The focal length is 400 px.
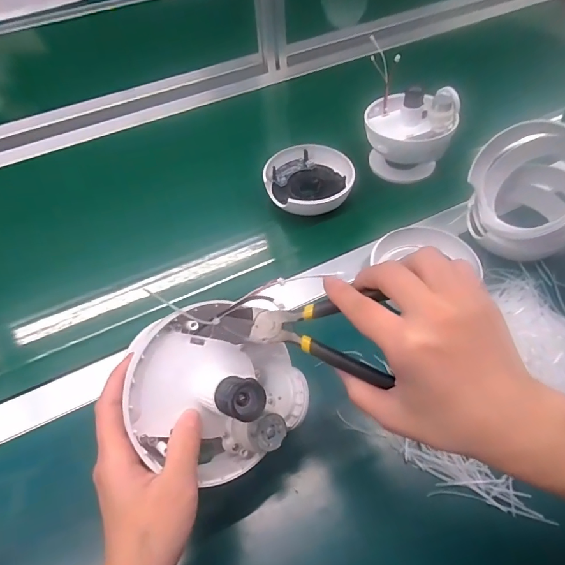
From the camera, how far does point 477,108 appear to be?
820mm

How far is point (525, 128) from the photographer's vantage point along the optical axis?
1.385 feet

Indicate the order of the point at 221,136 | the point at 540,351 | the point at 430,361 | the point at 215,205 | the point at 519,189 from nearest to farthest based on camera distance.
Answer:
the point at 430,361 → the point at 540,351 → the point at 519,189 → the point at 221,136 → the point at 215,205

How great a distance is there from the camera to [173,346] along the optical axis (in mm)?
258

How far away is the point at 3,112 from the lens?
1.699 metres

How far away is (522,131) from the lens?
0.426 meters

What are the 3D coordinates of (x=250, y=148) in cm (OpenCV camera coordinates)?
(-7.6, -31.4, 94.1)

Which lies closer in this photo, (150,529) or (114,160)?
(150,529)

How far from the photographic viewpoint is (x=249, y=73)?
776 mm

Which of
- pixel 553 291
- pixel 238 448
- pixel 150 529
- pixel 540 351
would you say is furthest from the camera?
pixel 553 291

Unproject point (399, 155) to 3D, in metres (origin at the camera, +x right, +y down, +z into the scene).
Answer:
(0.156, -0.169, 0.534)

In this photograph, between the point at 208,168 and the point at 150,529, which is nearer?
the point at 150,529

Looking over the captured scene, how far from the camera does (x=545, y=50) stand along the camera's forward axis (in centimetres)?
71.2

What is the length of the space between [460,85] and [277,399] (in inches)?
31.48

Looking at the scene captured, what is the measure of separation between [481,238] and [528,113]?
477mm

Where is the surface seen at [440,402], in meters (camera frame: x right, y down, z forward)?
(0.077, 0.058, 0.195)

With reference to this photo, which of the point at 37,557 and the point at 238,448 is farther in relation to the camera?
the point at 37,557

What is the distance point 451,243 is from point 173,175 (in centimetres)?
77.7

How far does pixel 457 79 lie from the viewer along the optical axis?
2.658ft

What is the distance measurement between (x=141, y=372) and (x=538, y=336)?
1.253 ft

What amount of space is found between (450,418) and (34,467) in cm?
38.2

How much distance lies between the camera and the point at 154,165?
1009 millimetres

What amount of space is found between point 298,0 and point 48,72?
4.235ft
